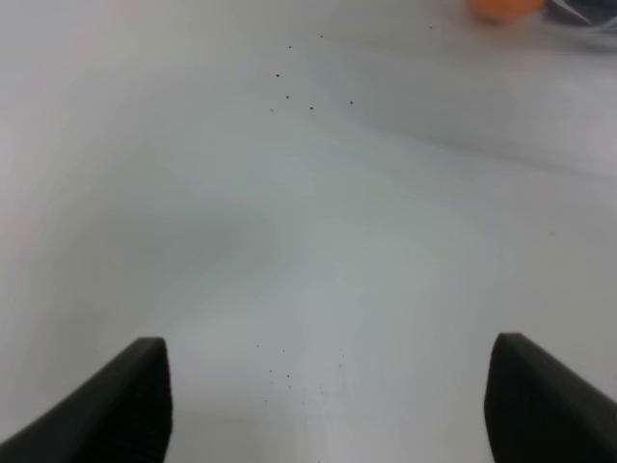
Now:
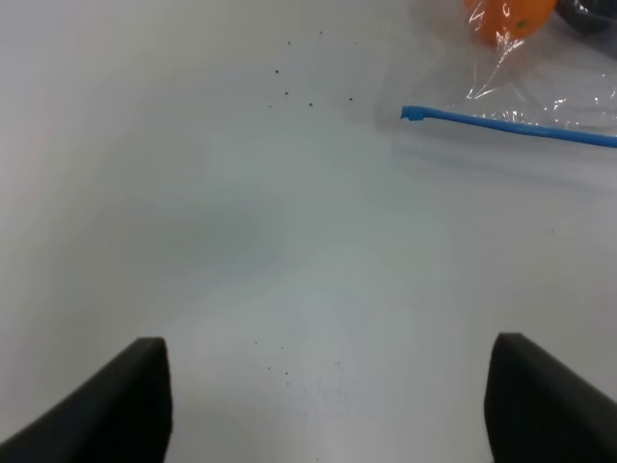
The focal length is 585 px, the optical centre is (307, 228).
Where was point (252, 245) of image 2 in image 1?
[252, 248]
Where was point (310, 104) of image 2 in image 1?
[311, 108]
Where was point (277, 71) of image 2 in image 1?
[278, 76]
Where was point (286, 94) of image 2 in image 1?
[287, 98]
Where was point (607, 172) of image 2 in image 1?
[609, 172]
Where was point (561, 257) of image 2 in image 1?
[563, 258]
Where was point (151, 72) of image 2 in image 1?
[153, 77]
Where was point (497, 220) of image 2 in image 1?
[498, 221]
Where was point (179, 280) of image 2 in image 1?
[180, 283]
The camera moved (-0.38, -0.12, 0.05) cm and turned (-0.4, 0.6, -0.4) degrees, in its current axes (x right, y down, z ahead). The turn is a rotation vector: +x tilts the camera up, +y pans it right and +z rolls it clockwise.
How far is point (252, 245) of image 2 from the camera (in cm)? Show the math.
In image 1: (252, 248)
Lens distortion: small
With the camera's turn undone = (252, 248) rotated by (0.4, -0.6, 0.4) degrees = (246, 244)
Shift in x = 246 − 252 = -6 px, too small to triangulate
Depth ≈ 41.8 cm
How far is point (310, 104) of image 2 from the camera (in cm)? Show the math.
In image 1: (311, 108)
Lens distortion: small
With the camera's turn undone = (311, 108) rotated by (0.4, -0.6, 0.4) degrees = (306, 104)
Shift in x = 306 − 310 = -4 px, too small to triangulate
Depth ≈ 49.0 cm
